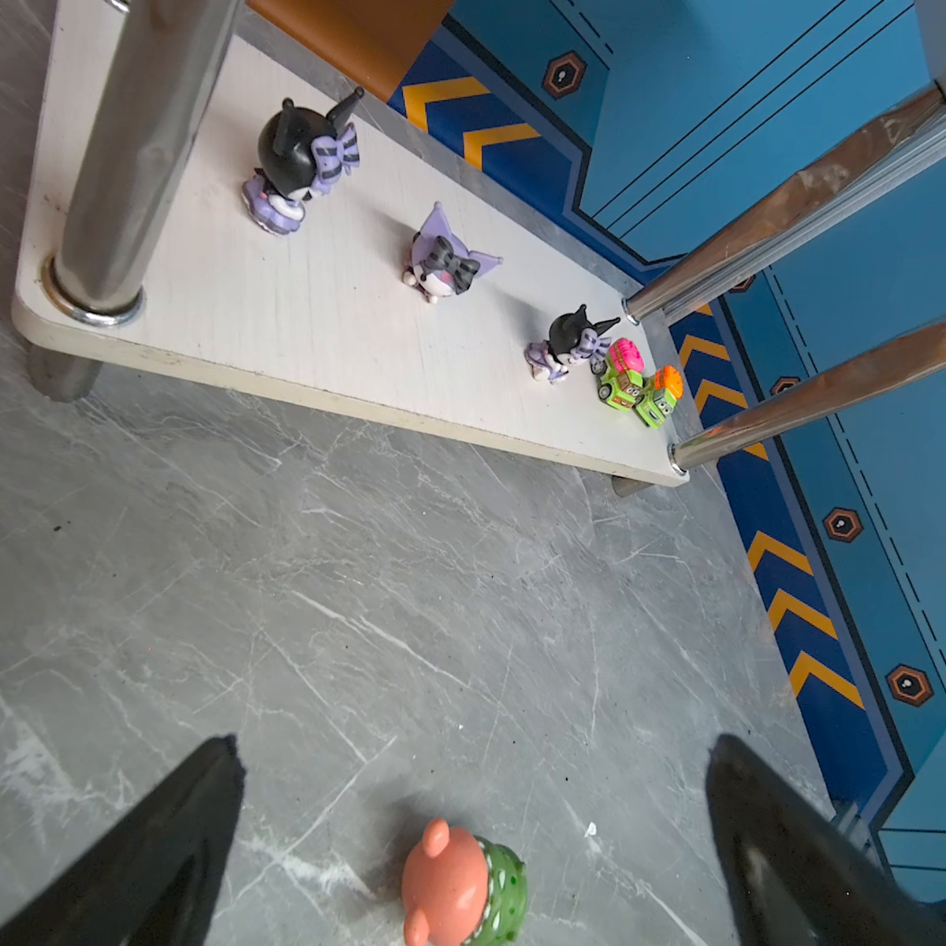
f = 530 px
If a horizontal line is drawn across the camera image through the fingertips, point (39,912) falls below it.
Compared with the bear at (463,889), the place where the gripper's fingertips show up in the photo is higher.
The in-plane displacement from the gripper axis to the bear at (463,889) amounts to 3 mm to the left and 177 mm down.
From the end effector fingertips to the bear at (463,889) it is 191 mm.
